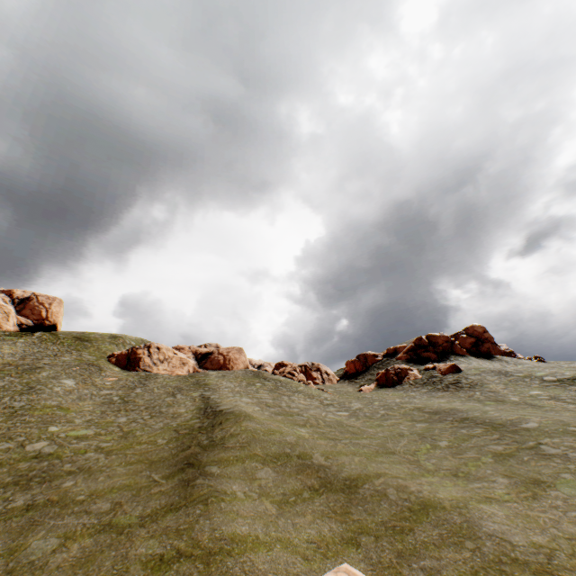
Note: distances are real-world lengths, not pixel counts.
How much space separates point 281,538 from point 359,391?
3586 cm

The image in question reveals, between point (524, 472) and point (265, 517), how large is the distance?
41.7 feet

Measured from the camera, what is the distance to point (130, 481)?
1466 centimetres

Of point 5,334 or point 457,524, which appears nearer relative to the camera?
point 457,524

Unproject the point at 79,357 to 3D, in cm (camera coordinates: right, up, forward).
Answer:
(-3665, -1227, 5066)

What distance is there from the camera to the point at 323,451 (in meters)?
17.3

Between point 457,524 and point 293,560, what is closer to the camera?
point 293,560

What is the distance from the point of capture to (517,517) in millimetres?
10508

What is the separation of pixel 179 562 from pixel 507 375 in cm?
4219

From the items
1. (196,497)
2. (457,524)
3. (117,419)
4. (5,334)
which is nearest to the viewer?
(457,524)

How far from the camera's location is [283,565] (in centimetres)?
860

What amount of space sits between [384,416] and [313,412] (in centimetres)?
684

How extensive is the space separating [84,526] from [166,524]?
3541 millimetres

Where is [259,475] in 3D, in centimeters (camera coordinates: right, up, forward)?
(-141, -932, 1430)

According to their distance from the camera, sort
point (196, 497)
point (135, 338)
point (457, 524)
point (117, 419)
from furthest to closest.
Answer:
point (135, 338)
point (117, 419)
point (196, 497)
point (457, 524)

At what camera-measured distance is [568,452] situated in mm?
15281

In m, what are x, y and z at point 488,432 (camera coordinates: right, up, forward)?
(13.77, -9.93, 19.80)

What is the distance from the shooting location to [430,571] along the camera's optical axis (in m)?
8.47

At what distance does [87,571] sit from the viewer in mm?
8836

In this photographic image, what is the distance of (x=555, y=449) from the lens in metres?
15.8

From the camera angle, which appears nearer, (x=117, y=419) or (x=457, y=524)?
(x=457, y=524)

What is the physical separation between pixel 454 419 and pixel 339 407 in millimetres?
11805

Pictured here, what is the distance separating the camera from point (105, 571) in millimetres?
8734
